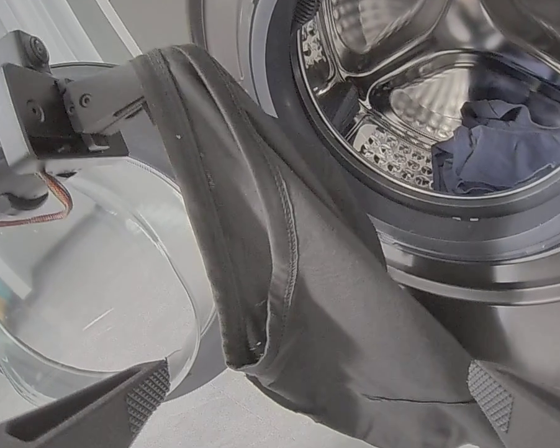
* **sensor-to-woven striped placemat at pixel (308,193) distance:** Not in view
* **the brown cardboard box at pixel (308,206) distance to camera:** Not found
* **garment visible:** Yes
